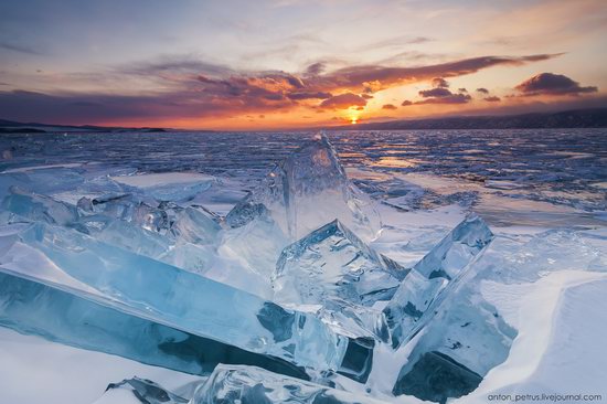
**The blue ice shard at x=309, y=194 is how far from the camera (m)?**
2.02

